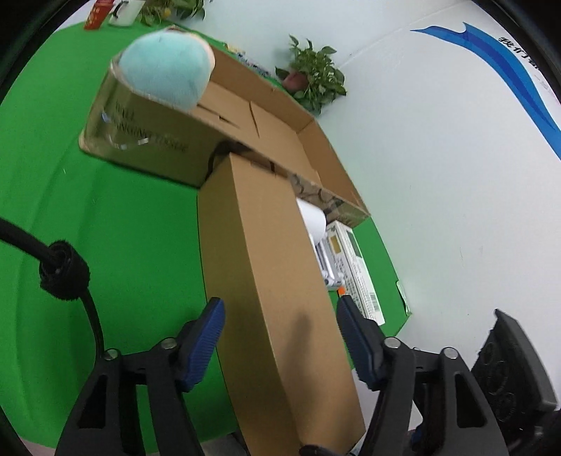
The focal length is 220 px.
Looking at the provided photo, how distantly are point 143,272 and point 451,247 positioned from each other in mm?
761

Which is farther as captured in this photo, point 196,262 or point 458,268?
point 458,268

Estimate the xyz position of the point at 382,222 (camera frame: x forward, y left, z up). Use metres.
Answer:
(0.720, -0.369, 0.073)

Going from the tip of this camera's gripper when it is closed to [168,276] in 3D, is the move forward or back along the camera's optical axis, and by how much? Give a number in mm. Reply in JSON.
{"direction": "forward", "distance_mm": 33}

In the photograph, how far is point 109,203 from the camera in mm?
146

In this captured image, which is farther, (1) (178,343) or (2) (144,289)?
(2) (144,289)

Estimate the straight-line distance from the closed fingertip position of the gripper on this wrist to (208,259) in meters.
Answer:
0.083

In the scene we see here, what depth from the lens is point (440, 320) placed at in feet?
1.700

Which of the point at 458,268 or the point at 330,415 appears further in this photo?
the point at 458,268

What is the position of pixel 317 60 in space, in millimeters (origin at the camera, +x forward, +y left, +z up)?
(873, -209, 1011)

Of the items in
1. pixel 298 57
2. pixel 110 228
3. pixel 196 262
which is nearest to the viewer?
pixel 110 228

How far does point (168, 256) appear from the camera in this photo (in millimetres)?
172

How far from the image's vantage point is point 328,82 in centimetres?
94.2

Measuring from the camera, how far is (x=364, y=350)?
2.98 inches

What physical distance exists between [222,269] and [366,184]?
2.512 feet

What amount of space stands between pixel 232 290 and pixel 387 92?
42.22 inches

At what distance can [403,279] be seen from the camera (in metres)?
0.639

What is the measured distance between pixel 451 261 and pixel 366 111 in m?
0.731

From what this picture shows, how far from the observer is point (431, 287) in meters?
0.563

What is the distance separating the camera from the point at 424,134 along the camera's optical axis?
24.28 inches

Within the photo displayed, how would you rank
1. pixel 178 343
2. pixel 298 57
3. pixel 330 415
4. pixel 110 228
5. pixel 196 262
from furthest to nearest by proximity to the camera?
pixel 298 57 → pixel 196 262 → pixel 110 228 → pixel 330 415 → pixel 178 343

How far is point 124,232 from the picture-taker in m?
0.149

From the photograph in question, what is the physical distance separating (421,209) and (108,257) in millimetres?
799

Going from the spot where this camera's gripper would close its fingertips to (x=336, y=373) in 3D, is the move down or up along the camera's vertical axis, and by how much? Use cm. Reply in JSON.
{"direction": "down", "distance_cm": 6.6}

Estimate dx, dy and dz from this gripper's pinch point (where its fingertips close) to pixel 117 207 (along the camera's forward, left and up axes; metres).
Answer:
(0.021, 0.144, 0.066)

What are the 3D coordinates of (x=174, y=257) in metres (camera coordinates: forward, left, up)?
(0.175, 0.094, -0.014)

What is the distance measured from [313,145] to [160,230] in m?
0.409
